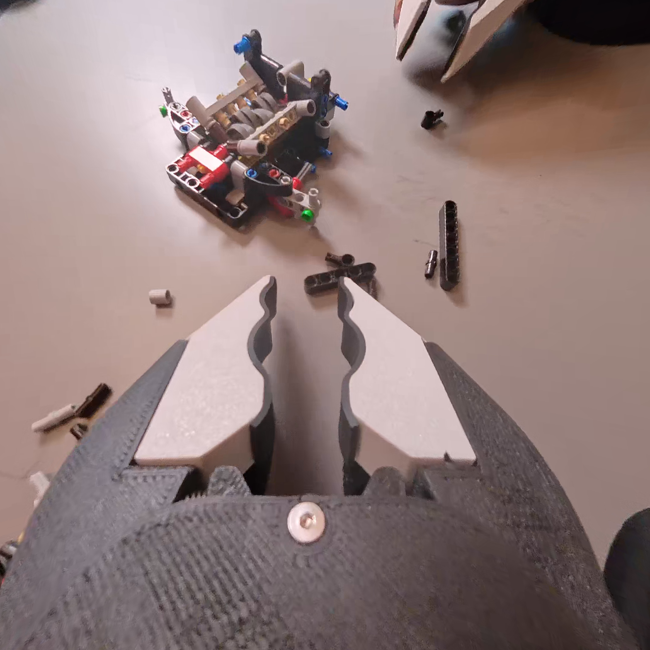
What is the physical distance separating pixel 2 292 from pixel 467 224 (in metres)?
0.257

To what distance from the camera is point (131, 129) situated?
7.40 inches

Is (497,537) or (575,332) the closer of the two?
(497,537)

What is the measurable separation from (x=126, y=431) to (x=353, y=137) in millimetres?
211

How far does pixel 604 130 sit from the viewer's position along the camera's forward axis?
0.225 metres

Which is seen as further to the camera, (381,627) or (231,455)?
(231,455)

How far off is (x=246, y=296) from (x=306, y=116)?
12.9cm

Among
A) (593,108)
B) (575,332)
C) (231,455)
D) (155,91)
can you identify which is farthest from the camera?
(593,108)

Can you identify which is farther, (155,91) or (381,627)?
(155,91)

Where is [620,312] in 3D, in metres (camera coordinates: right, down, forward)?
(0.161, -0.008, 0.181)

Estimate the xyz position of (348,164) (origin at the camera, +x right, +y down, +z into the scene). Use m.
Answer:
(0.014, -0.104, 0.196)

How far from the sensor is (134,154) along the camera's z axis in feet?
0.597

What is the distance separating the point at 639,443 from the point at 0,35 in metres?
0.468

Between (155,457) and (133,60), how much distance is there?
0.921 ft

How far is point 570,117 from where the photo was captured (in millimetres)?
226

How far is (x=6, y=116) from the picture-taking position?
181 millimetres

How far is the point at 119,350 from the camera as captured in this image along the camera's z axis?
147 mm

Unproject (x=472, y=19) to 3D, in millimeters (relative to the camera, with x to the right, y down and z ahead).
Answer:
(80, -168, 167)

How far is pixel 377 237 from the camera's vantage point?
0.181 m

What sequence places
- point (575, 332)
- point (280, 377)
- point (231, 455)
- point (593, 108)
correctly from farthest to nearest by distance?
1. point (593, 108)
2. point (575, 332)
3. point (280, 377)
4. point (231, 455)

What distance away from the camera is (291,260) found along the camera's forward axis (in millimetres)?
171

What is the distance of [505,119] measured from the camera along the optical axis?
221 mm
